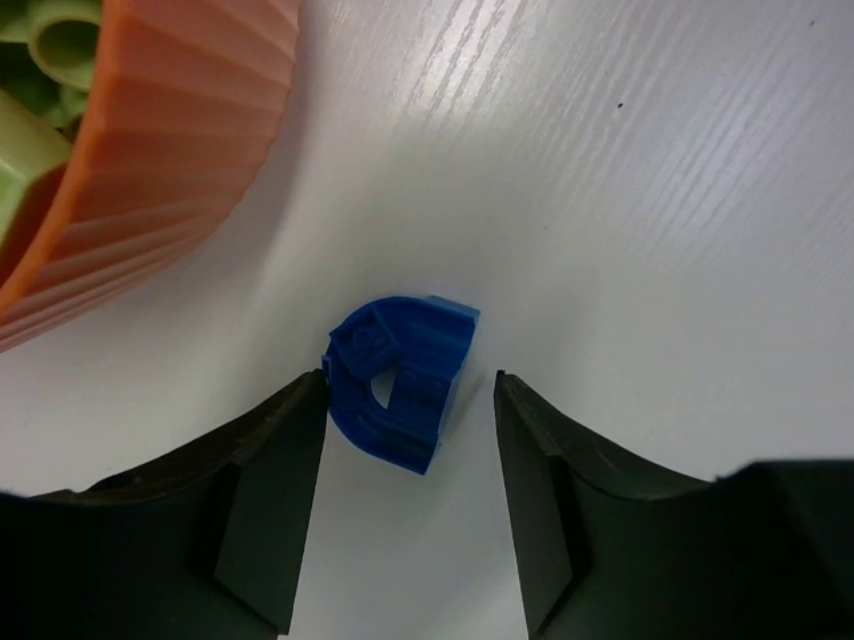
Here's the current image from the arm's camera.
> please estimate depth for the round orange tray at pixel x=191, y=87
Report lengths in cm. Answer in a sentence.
The depth of the round orange tray is 7.0 cm.
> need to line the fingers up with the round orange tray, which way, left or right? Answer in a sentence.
For alignment with the round orange tray, the direction of travel is left.
